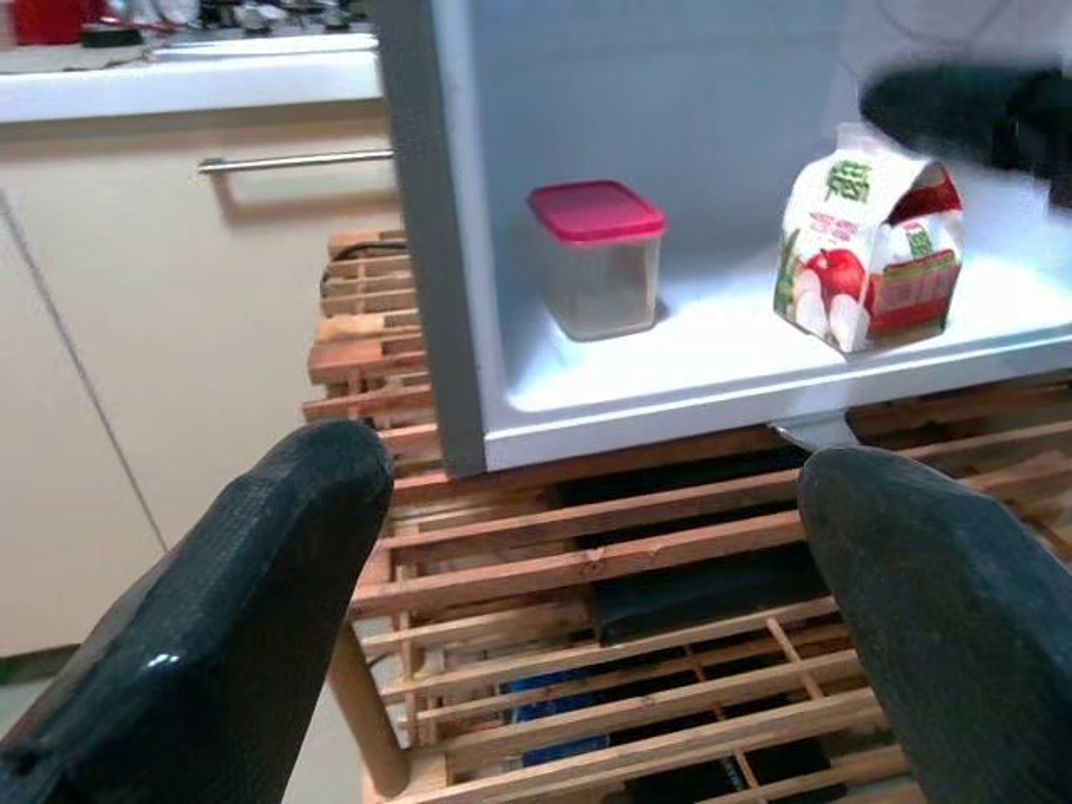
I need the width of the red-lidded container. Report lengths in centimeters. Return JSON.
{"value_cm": 7.2}
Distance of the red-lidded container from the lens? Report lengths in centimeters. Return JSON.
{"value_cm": 35.8}
